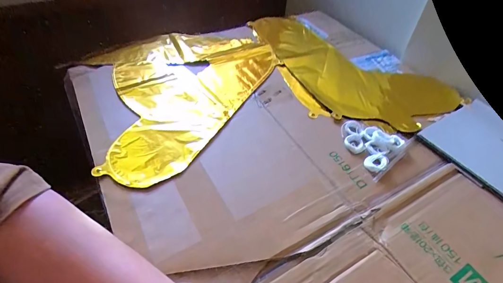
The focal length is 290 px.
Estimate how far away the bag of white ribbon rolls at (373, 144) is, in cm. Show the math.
Edges: (344, 122), (389, 163)
Physical size ≈ 8.6 cm
Size in pixels = √((389 − 344)² + (163 − 122)²) = 61 px
Depth = focal length × physical size / size in pixels = 290 × 8.6 / 61 = 40.9 cm
